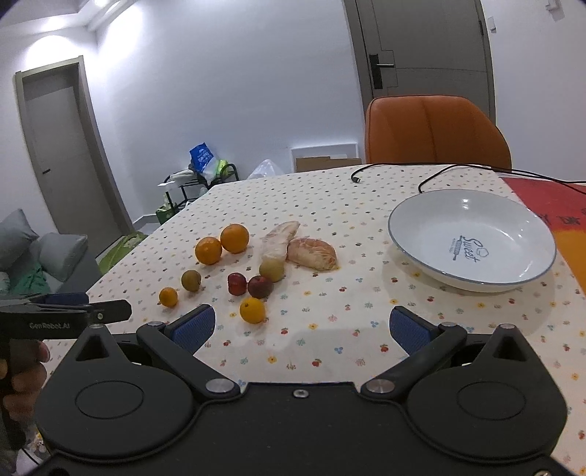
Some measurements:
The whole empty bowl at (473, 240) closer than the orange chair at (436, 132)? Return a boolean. True
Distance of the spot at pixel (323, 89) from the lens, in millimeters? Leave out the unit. 1551
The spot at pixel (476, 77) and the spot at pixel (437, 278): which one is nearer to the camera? spot at pixel (437, 278)
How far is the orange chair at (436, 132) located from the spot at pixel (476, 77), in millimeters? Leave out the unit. 1113
